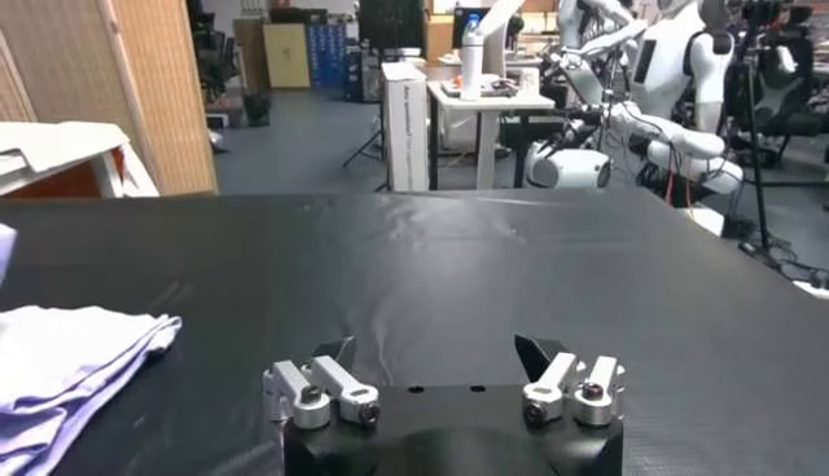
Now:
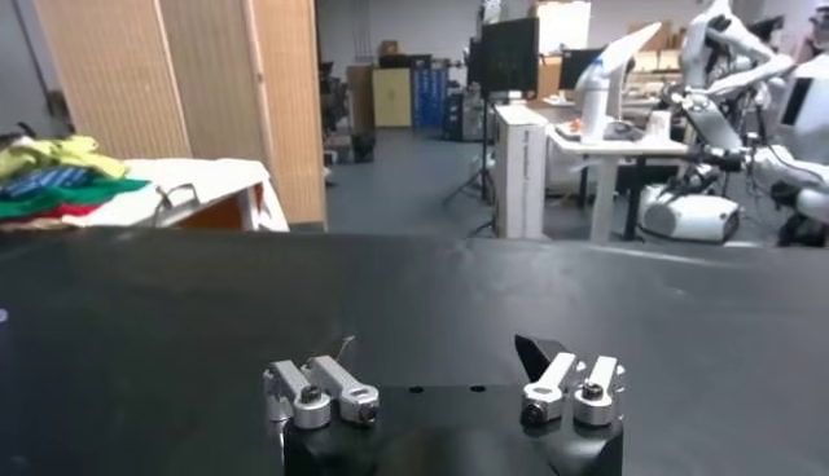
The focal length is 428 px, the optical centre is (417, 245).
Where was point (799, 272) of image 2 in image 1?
[614, 206]
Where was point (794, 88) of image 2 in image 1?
[643, 49]
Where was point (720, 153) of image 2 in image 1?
[585, 108]
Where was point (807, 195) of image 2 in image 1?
[654, 146]
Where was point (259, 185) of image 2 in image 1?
[118, 150]
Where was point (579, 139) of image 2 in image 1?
[459, 95]
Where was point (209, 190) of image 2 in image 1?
[47, 158]
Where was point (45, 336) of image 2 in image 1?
out of view
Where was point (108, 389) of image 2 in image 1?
out of view
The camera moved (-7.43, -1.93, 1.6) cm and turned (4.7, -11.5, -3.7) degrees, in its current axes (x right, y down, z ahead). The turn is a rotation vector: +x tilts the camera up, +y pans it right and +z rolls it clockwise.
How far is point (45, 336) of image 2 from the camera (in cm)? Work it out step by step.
Same point in image 1: out of view, so can't triangulate
Depth by eye ≈ 44.2 cm
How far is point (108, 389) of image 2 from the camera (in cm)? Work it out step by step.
Same point in image 1: out of view, so can't triangulate
Depth by eye ≈ 36.4 cm
